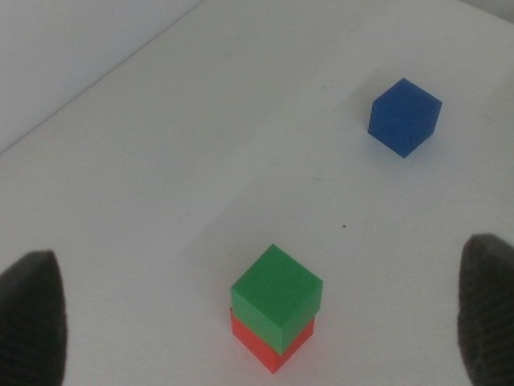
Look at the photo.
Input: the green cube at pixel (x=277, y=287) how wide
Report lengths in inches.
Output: 2.4 in.
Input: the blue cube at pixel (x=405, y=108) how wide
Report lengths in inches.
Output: 2.6 in.
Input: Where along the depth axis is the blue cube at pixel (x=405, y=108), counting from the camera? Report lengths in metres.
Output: 0.666 m.
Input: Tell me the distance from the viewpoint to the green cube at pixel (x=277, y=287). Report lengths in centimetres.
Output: 48.5 cm.
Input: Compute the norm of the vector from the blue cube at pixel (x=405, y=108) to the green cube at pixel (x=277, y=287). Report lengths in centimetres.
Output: 26.7 cm.
